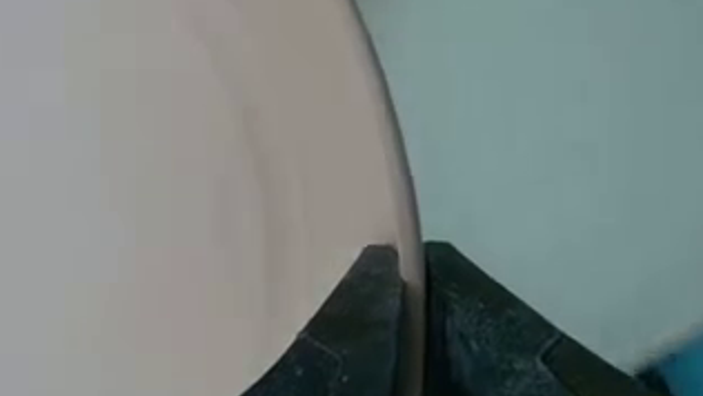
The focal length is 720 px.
the spot at pixel 163,25 depth value: 12.4 centimetres.
the spot at pixel 497,205/the spot at pixel 32,352 closer to camera: The spot at pixel 32,352.
closest between the spot at pixel 172,301 and the spot at pixel 510,50: The spot at pixel 172,301.
